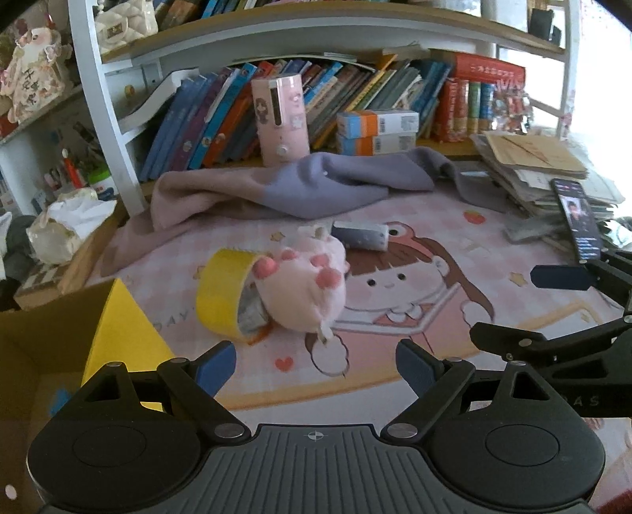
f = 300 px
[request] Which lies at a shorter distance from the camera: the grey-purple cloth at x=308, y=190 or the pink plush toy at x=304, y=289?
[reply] Closer: the pink plush toy
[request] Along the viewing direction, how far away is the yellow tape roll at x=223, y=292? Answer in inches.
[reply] Close to 9.7 in.
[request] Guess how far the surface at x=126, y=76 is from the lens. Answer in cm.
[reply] Somewhere near 43.4 cm.
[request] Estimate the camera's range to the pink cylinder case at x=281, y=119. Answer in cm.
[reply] Depth: 41.9 cm.
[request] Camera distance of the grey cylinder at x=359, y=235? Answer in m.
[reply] It's roughly 0.359 m from the lens.
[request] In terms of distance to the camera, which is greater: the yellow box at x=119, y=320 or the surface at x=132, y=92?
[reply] That's the surface at x=132, y=92.
